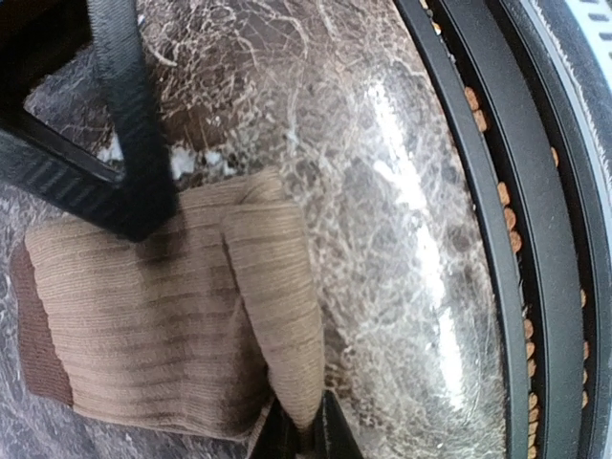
Where along the depth axis is the plain tan-brown sock @ (163, 316), counting from the camera? I need it in centimeters. Round it.
10 cm from the camera.
alignment move for the plain tan-brown sock @ (163, 316)? I need it in centimeters. Round it.
About 5 cm to the left and 2 cm up.
